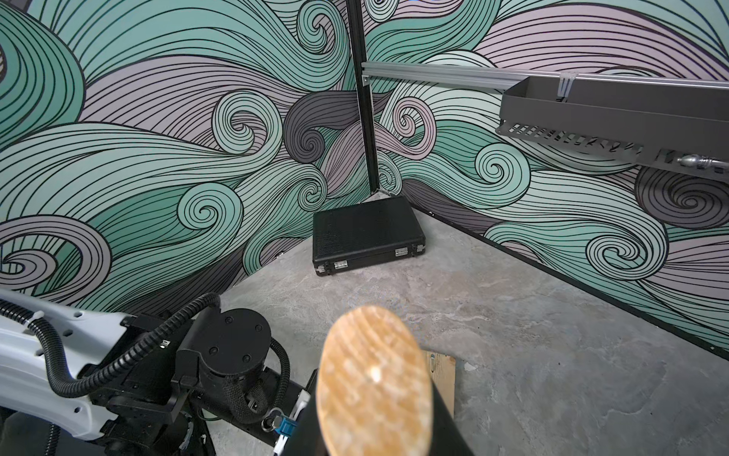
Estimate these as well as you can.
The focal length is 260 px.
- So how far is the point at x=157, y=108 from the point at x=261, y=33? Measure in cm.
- 27.1 cm
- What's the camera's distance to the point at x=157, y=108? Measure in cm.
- 50.6 cm
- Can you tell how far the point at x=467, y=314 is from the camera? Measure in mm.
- 570 mm
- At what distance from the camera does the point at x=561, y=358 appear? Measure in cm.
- 48.9 cm
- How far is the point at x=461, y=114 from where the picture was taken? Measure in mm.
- 648 mm
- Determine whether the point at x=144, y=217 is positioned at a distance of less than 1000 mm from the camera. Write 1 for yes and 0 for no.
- 1
